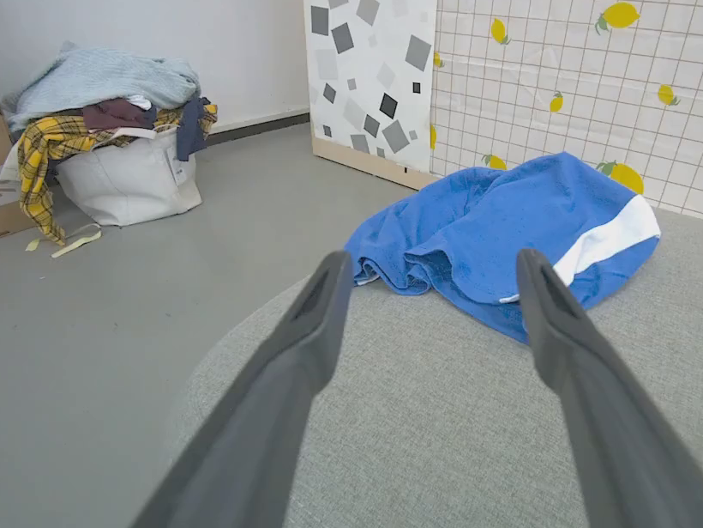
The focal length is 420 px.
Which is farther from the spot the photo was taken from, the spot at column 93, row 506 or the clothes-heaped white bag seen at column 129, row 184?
the clothes-heaped white bag seen at column 129, row 184
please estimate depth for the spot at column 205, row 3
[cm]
153.5 cm
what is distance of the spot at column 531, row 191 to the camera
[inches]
14.7 in
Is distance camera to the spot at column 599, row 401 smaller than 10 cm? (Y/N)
Y
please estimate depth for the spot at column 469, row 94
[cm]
106.7 cm
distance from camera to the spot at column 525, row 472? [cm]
22.0 cm
